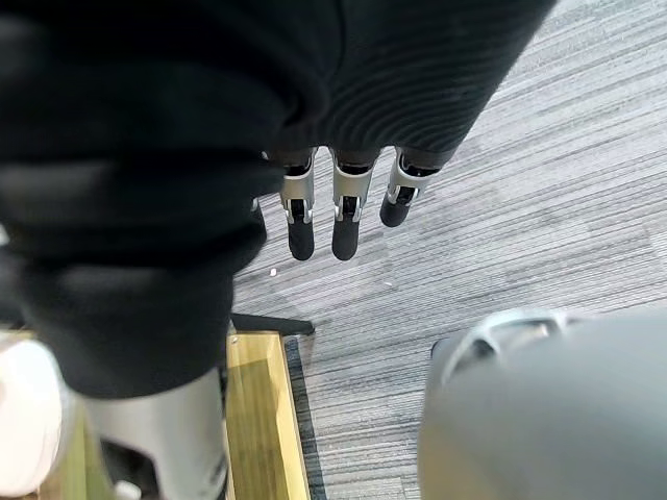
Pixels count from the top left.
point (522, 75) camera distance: 52.8 centimeters.
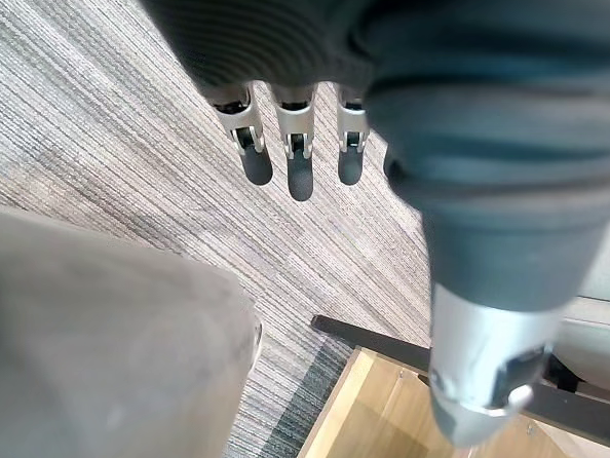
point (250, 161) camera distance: 16.4 centimeters.
